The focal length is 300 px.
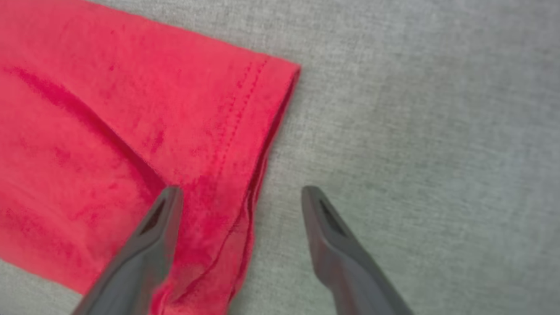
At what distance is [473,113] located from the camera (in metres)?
0.118

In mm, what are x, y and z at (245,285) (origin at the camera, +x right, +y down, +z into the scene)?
(-16, 59, 134)

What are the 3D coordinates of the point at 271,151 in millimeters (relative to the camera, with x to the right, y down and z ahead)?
(-4, -3, 126)

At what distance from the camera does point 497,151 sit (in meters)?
0.118

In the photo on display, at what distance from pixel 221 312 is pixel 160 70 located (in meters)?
0.111

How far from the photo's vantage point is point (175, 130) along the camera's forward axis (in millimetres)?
126

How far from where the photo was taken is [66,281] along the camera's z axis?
13.9cm

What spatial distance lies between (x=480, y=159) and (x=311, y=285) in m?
0.081

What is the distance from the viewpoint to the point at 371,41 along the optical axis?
12.0 centimetres

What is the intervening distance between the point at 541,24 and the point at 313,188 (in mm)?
98

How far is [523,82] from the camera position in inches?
4.59

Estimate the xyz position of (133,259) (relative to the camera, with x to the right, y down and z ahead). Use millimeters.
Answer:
(-37, 26, 70)

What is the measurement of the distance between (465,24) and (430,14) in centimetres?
1.3

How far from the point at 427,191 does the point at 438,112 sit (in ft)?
0.097

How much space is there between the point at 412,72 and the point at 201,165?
89mm

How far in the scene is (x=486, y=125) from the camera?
0.118 meters

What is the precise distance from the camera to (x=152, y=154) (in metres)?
0.127

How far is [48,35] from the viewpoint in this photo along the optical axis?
12.7 centimetres
